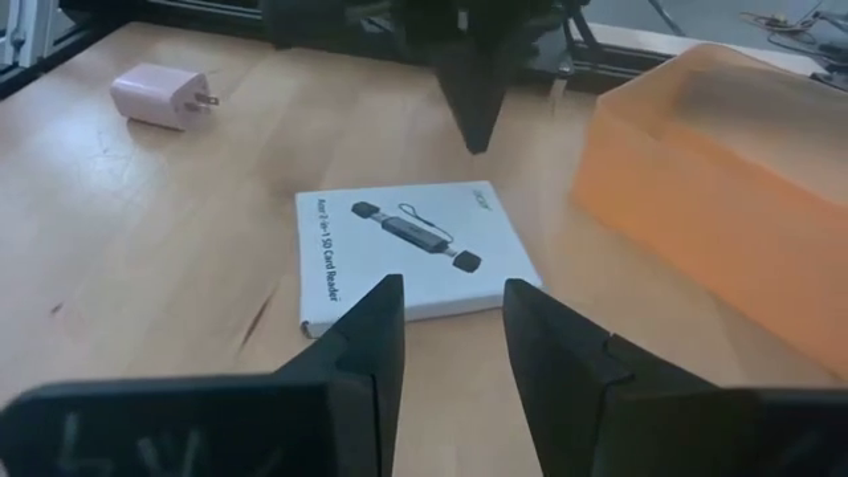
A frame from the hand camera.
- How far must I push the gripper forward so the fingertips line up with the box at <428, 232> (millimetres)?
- 118 millimetres
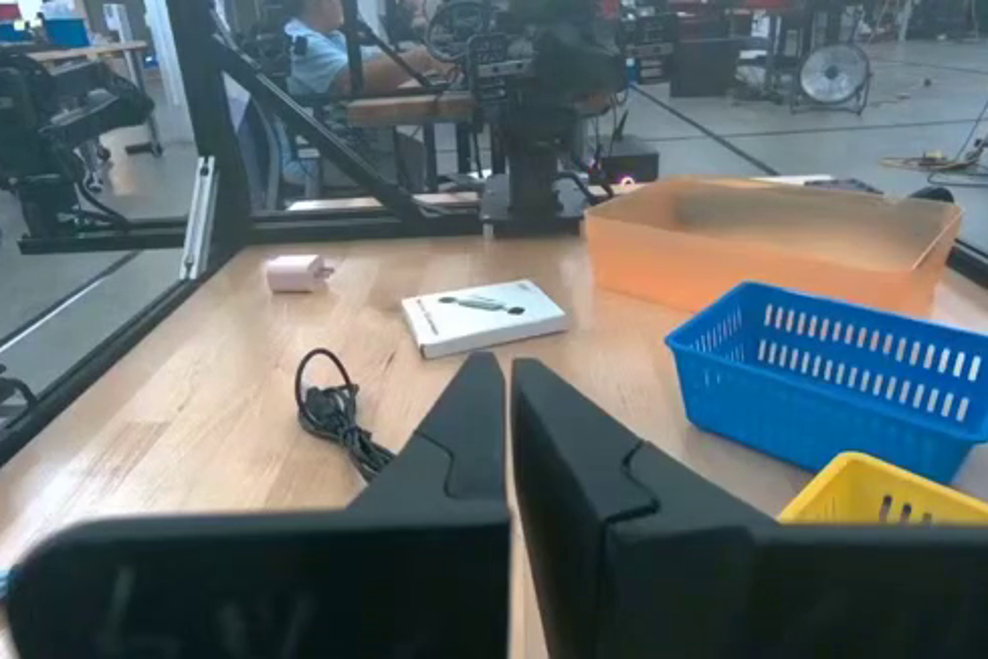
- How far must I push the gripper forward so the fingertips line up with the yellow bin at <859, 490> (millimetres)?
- 129 millimetres
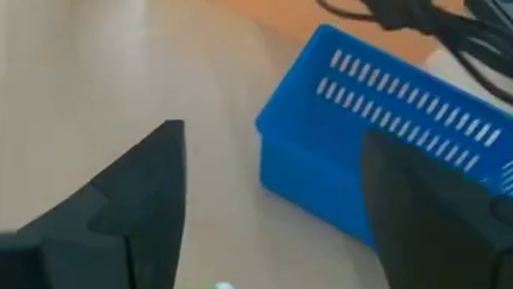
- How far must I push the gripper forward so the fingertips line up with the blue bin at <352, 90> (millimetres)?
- 229 millimetres
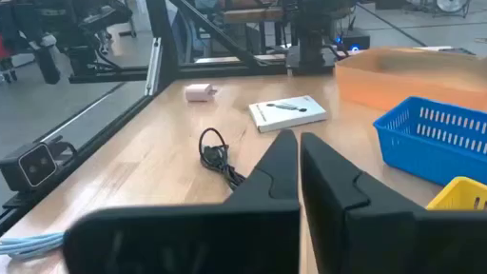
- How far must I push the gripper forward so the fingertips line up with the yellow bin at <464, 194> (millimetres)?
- 129 millimetres
